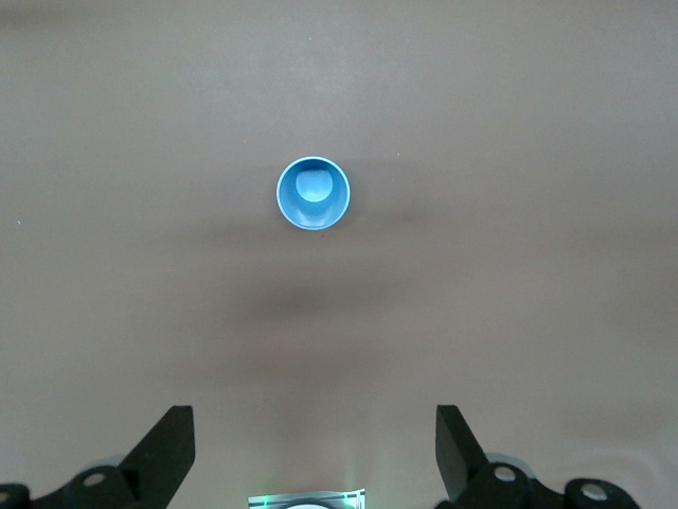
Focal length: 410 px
The blue cup sits 15.6 in from the gripper's fingertips.
